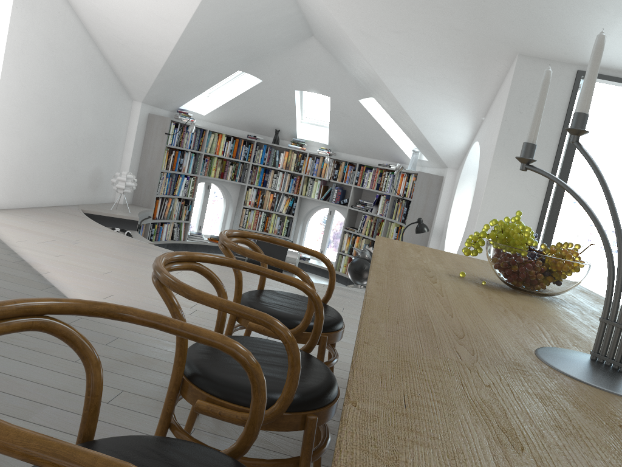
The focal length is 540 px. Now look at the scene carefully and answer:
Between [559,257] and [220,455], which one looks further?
[559,257]

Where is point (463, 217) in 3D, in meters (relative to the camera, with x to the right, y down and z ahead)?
(1.92, 0.00, 6.80)

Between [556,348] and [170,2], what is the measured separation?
5.19 metres

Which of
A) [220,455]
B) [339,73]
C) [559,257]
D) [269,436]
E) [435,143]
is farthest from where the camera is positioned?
[339,73]

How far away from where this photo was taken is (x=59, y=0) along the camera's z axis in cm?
562

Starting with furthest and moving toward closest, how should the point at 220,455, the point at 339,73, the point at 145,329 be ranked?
the point at 339,73 → the point at 145,329 → the point at 220,455

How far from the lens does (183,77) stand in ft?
23.6

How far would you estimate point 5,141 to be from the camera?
5316 millimetres

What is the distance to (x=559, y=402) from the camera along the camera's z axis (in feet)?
2.69

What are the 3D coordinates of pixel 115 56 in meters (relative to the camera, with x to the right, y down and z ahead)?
(-2.39, -1.97, 6.60)

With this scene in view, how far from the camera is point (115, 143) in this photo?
7387 mm

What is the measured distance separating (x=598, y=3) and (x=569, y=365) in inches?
155

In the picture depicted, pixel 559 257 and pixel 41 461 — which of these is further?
pixel 559 257

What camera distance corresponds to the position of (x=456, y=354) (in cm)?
96

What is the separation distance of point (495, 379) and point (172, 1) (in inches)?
209

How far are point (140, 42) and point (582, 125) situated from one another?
5.90 m

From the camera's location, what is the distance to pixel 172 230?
8655mm

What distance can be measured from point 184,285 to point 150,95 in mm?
6650

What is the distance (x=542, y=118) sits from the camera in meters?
4.76

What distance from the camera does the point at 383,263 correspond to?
6.17 feet

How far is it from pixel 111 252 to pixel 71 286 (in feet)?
4.00

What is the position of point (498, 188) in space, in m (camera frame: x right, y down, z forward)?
(1.69, -0.26, 4.84)

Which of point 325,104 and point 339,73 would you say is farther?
point 325,104
